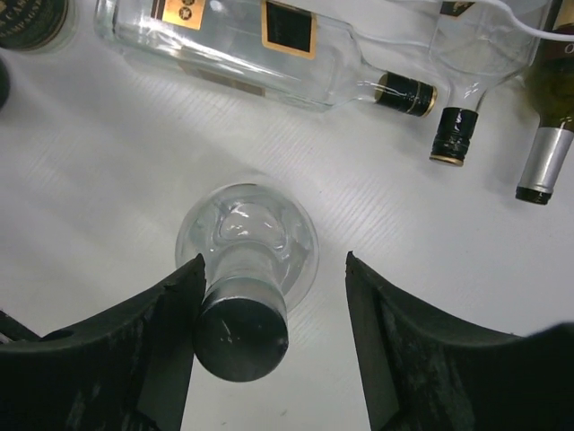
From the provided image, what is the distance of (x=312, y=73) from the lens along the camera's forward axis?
0.896 ft

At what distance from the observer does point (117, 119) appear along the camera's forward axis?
0.32 m

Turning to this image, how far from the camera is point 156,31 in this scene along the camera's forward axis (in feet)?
0.85

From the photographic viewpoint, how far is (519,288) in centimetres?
39.4

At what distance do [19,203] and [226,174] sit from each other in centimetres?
19.7

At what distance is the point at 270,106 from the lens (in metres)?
0.33

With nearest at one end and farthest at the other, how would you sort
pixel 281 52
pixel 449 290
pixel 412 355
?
pixel 412 355 < pixel 281 52 < pixel 449 290

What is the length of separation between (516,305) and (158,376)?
42.8cm

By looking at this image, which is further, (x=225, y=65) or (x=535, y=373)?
(x=225, y=65)

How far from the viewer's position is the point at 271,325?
0.373 ft

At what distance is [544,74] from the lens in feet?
1.03

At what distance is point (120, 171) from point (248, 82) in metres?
0.15

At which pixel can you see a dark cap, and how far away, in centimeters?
[241,334], 11.4 centimeters

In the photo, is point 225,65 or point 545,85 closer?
point 225,65

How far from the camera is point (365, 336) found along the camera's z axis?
111 mm

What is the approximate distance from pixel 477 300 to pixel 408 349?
37.9 cm

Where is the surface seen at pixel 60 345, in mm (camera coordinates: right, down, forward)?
(-40, 23, 61)

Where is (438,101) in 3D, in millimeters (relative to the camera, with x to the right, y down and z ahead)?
(148, -115, 347)
